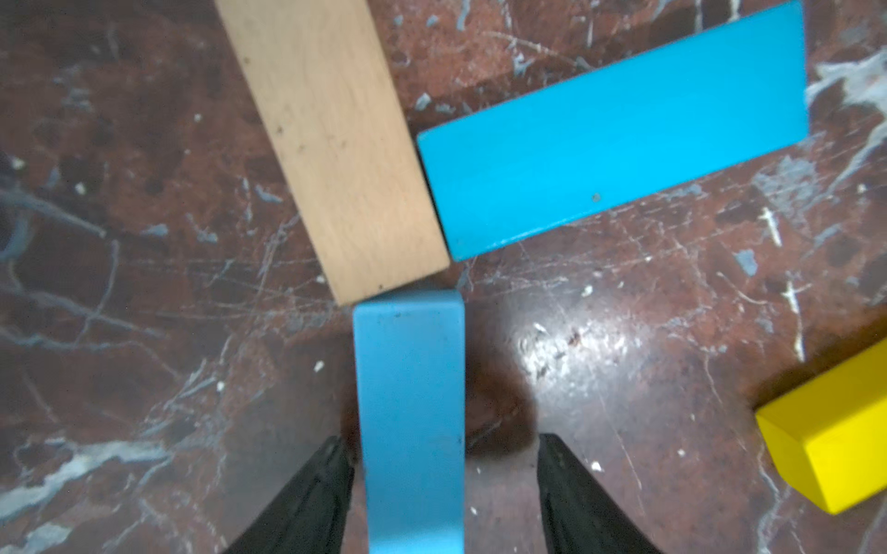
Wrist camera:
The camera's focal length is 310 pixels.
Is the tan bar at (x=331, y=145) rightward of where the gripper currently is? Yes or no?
No
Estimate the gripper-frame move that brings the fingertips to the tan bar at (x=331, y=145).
2.5 cm left, 8.1 cm up, 1.3 cm forward.
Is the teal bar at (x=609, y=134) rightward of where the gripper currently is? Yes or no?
Yes
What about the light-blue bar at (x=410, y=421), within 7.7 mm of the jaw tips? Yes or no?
No
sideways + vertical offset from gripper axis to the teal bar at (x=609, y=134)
3.9 cm right, 8.3 cm up.
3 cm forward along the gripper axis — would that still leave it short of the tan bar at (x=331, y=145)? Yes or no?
No
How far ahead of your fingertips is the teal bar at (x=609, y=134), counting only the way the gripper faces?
Approximately 1.6 cm.
